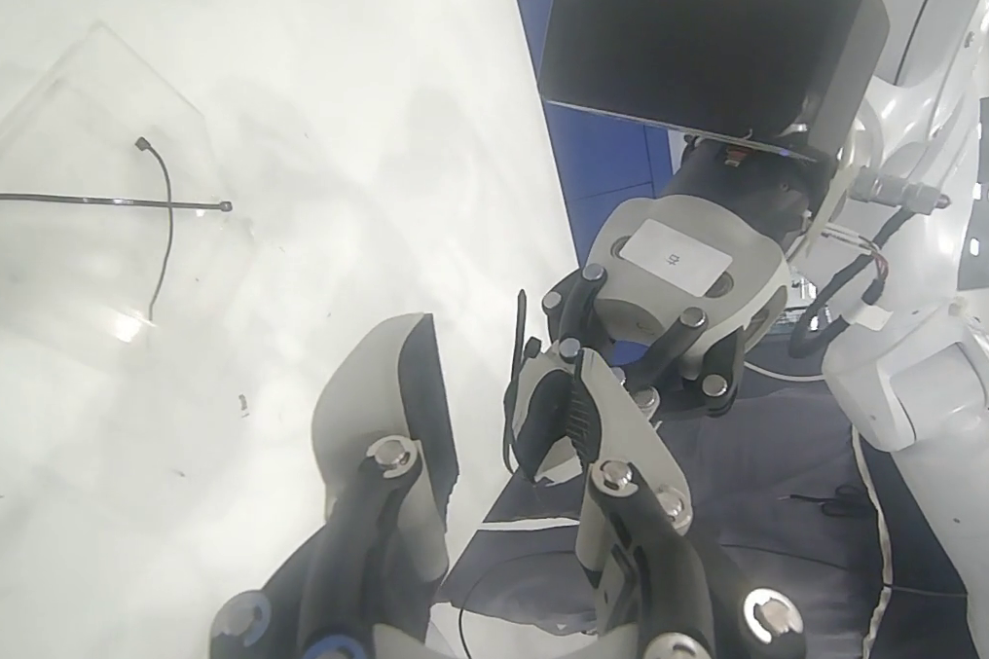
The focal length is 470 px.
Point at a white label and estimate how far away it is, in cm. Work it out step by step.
Position in the image: (662, 249)
Opposite edges: (664, 280), (687, 234)
Size in pixels = sqrt((687 - 664)^2 + (280 - 234)^2) = 51 px
Actual size ≈ 2.0 cm
Distance from the camera = focal length * actual size / size in pixels = 470 * 2.0 / 51 = 18.4 cm
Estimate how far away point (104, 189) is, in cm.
19.2
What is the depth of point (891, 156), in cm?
18.0
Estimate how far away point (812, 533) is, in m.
0.64
